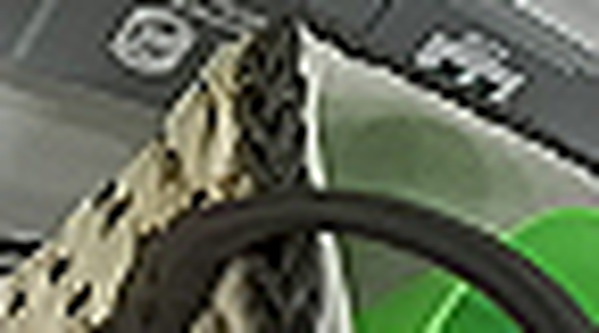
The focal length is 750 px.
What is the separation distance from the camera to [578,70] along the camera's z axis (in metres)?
0.400

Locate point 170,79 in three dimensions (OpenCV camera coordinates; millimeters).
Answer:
(-56, -39, 346)

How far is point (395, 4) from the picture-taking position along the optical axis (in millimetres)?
341

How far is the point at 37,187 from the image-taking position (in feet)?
1.463

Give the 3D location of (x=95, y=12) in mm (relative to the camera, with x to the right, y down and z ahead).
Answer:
(-80, -62, 315)

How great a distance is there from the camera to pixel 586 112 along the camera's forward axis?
429 mm

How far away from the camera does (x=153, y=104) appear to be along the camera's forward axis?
0.353 meters

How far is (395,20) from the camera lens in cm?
34.8

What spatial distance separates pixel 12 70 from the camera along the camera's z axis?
0.386 m

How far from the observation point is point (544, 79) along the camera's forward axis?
39.7 centimetres
